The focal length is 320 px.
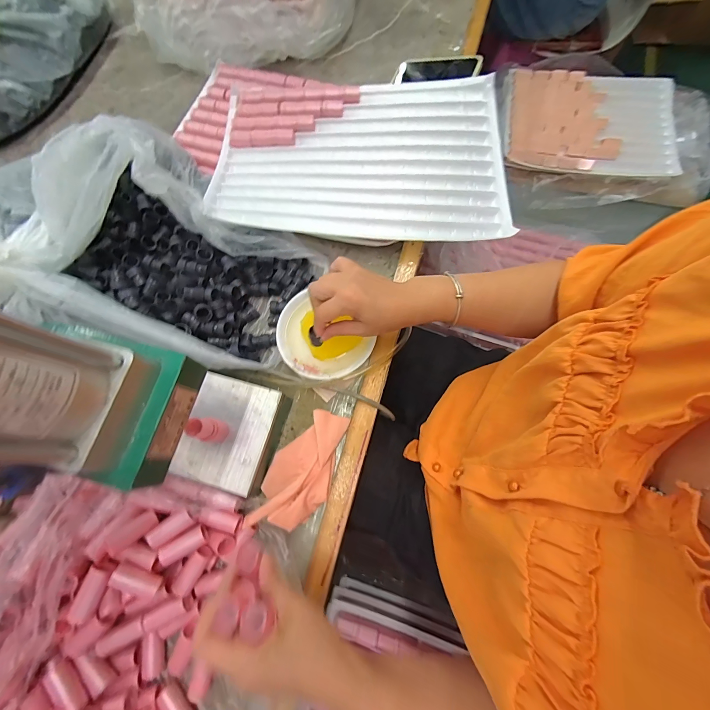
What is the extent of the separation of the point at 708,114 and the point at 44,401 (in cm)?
131.7

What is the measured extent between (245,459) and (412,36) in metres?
0.860

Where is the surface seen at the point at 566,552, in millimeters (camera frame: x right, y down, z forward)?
(132, 123, 198)

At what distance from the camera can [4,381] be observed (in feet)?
0.441

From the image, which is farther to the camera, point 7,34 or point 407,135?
point 7,34

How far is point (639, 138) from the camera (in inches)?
30.24

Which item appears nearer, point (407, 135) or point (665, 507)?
point (665, 507)

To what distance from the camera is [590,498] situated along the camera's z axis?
19.9 cm

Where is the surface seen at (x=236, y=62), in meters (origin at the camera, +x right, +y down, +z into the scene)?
(-0.233, -0.573, 0.623)

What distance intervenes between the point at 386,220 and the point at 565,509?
0.398m

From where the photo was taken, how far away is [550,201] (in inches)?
31.85

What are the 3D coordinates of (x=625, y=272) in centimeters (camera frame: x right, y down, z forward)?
(22.7, -6.9, 26.6)

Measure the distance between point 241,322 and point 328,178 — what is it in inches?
10.21

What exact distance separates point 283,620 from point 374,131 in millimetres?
650

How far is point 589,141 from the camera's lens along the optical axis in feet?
2.519

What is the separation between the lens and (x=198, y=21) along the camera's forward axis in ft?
1.885

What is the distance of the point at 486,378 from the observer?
434mm

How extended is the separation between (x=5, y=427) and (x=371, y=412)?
1.029ft

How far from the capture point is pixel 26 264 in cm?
37.0

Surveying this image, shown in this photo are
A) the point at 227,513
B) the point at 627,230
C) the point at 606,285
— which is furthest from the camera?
the point at 627,230

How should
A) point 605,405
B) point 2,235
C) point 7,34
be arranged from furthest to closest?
point 7,34 → point 2,235 → point 605,405

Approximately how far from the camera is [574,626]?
18.0cm
